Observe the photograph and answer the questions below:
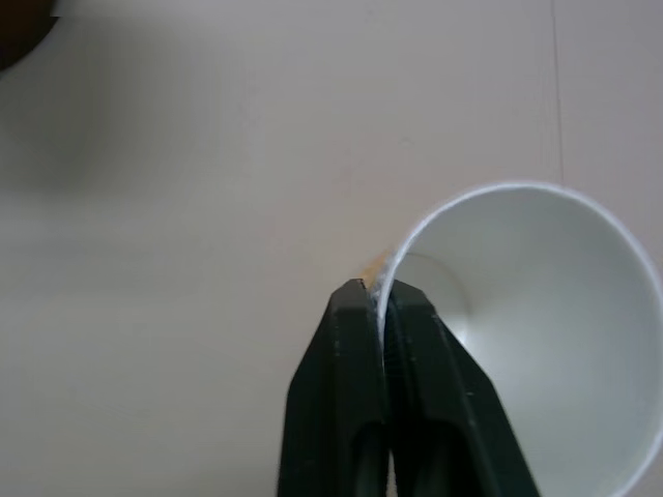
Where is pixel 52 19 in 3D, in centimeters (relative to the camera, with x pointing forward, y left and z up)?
(14.0, 9.6, 8.0)

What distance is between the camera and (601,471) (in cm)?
8.9

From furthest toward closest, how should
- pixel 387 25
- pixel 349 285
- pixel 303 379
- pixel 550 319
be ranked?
1. pixel 387 25
2. pixel 550 319
3. pixel 349 285
4. pixel 303 379

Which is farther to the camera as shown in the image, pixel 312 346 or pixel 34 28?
pixel 34 28

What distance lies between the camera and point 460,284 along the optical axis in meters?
0.151

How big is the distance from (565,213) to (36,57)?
0.569ft

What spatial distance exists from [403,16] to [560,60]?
0.101 m

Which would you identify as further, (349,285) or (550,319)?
(550,319)

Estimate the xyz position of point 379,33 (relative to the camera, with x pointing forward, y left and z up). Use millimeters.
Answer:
(188, -24, 100)

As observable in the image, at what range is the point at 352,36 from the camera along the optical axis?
18.3cm

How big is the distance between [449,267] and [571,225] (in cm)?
5.6

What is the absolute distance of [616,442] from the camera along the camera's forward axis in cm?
9.1

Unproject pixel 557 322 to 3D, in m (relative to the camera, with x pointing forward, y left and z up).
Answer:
(0.119, -0.067, -0.022)

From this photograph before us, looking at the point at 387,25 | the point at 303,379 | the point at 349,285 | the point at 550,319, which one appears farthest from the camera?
the point at 387,25

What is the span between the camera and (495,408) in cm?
6.1

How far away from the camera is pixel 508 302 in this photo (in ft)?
0.447

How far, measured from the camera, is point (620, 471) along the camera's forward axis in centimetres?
8.7

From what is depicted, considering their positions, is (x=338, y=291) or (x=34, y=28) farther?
(x=34, y=28)

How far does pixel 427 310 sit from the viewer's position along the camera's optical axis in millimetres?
73

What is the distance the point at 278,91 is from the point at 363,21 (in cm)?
5.5

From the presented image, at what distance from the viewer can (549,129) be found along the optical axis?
0.221 m

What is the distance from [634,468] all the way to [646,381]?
2.0 cm
